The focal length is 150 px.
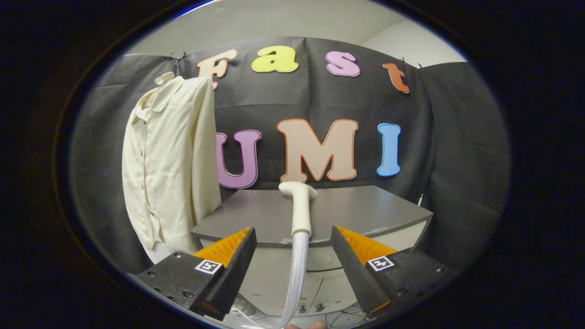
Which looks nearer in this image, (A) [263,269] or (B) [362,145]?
(A) [263,269]

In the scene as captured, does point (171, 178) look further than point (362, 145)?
No

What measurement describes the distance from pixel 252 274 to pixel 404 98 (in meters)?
1.081

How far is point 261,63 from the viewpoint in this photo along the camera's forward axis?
0.532 meters

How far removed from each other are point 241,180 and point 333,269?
0.546 metres

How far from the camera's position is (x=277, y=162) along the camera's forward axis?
2.030ft

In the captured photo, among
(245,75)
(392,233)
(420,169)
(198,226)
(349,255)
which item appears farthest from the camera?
(420,169)

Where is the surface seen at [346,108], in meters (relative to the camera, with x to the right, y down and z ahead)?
(0.225, -0.322, 0.591)

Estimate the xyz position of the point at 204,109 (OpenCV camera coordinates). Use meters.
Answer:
(-0.210, -0.159, 0.265)

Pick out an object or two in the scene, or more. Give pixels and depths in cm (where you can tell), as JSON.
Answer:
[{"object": "cream button-up shirt", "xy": [169, 164], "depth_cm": 23.2}, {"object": "garment steamer", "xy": [300, 210]}, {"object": "pale hanger", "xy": [164, 77]}, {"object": "grey counter", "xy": [365, 210], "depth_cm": 31.4}, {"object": "translucent hose", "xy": [295, 274]}]

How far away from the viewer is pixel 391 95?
589 millimetres

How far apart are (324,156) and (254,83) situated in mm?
496

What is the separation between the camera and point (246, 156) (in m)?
0.610

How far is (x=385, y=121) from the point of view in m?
0.607

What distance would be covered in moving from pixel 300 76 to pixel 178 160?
626mm

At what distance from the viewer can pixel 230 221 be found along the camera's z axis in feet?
0.924

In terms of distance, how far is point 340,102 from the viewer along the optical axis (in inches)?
23.08

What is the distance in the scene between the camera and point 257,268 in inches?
8.63
